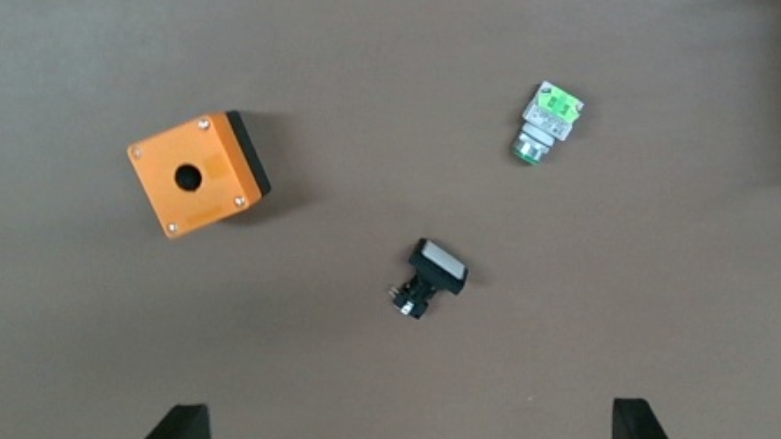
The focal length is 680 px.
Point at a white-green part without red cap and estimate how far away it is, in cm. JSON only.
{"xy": [551, 113], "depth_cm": 54.2}
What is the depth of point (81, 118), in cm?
57.2
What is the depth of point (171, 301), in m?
0.597
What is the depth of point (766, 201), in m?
0.578
